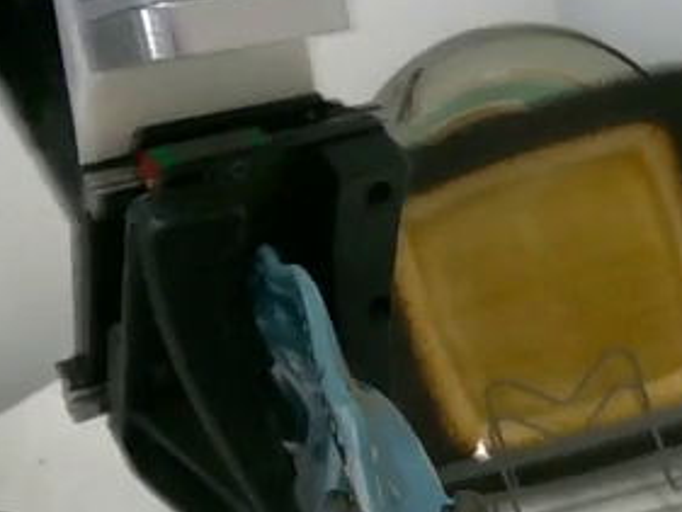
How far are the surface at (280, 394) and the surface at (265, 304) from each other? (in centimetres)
2.4
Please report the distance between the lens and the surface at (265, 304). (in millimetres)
225
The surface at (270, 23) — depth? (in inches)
7.5
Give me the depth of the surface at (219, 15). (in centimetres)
18.6
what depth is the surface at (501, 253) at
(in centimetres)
48.0
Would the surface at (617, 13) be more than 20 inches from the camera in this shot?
yes
